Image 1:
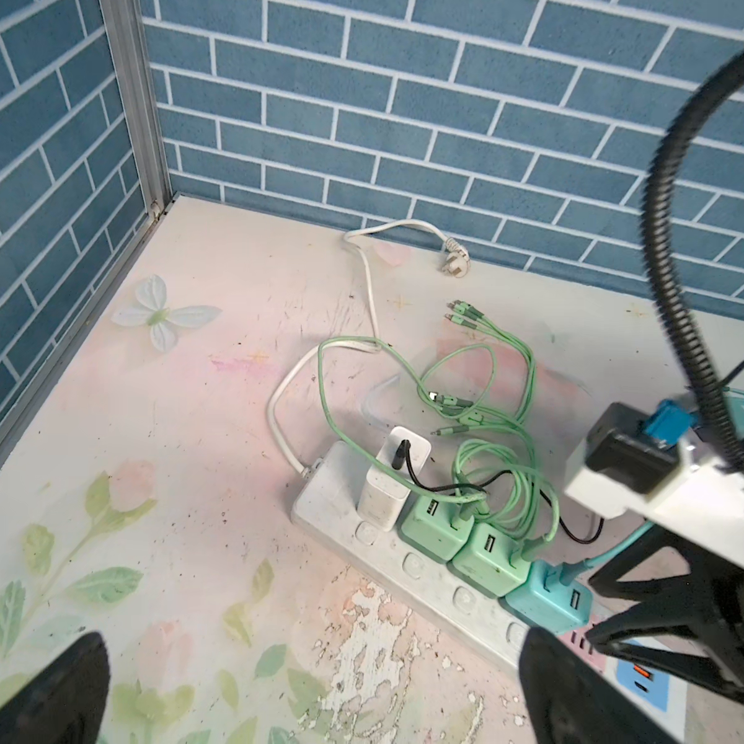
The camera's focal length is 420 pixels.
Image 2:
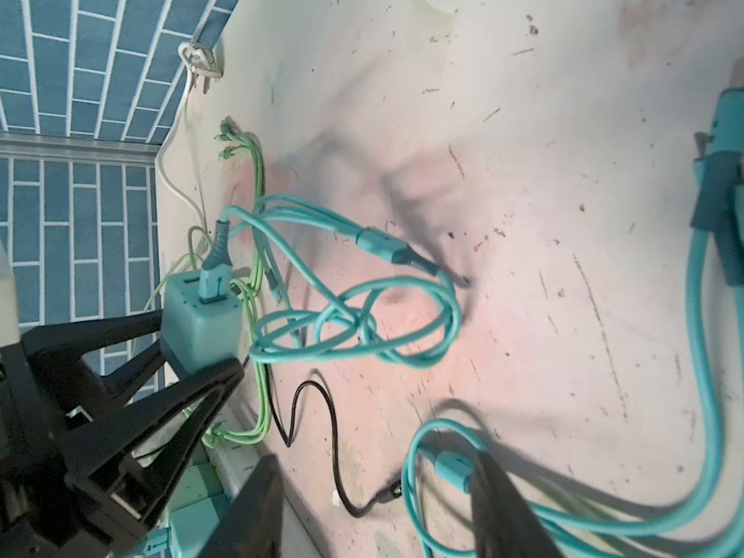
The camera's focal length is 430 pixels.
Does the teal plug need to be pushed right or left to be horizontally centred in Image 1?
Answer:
Left
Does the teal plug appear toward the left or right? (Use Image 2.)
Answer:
Left
